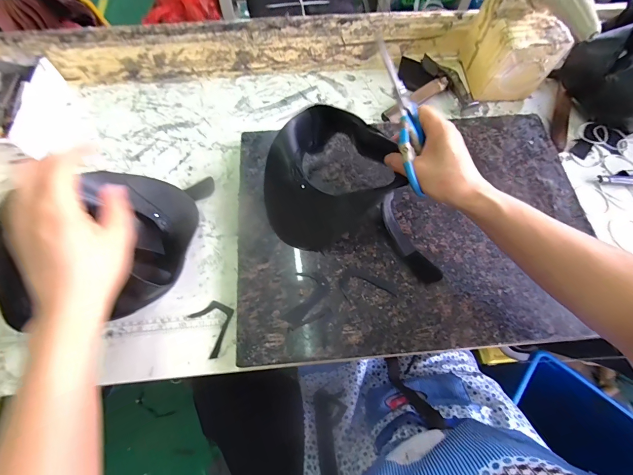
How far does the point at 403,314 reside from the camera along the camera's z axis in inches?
14.95

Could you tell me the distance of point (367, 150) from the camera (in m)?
0.407

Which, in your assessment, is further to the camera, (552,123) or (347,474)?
(552,123)

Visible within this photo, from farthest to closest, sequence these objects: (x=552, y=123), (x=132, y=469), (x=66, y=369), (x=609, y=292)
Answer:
1. (x=132, y=469)
2. (x=552, y=123)
3. (x=609, y=292)
4. (x=66, y=369)

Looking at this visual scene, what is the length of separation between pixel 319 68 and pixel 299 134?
26.1 cm

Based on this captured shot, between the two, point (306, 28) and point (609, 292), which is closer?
point (609, 292)

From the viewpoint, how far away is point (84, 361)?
0.231 metres

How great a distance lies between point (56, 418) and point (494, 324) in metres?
0.433

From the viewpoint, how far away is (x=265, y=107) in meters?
0.555

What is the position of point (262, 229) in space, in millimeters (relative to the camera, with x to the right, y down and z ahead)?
(-77, -12, 428)

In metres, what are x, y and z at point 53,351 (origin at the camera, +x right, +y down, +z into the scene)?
(-0.190, 0.083, 0.220)

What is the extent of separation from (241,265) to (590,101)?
638 mm

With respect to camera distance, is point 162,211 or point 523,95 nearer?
point 162,211

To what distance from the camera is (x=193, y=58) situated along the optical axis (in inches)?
22.87

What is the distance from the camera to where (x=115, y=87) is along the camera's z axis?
1.918ft

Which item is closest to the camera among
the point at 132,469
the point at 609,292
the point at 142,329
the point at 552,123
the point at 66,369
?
the point at 66,369

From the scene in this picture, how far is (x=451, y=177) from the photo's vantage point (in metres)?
0.323

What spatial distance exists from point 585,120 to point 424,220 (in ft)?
1.251

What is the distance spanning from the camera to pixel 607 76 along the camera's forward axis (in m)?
0.480

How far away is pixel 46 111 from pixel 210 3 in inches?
59.08

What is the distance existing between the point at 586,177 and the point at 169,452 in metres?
1.383

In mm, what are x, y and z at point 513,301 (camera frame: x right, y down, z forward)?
(250, 82, 386)

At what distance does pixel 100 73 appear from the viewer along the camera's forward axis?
0.593 meters
